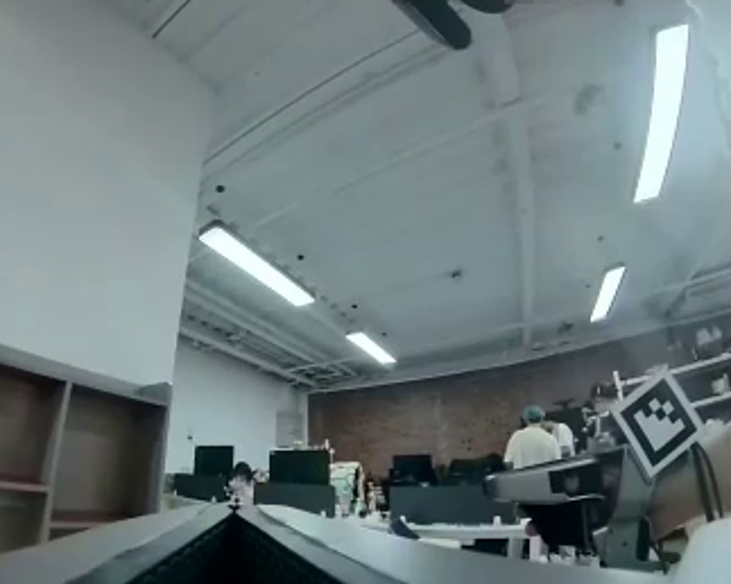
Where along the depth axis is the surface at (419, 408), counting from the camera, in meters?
5.226 meters.

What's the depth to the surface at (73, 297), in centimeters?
60.7 centimeters.

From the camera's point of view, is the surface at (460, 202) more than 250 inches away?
No.

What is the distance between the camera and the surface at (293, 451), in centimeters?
267.3 centimeters.

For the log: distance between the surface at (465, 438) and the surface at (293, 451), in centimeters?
311.4 centimeters.

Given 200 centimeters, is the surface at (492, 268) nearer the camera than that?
No.

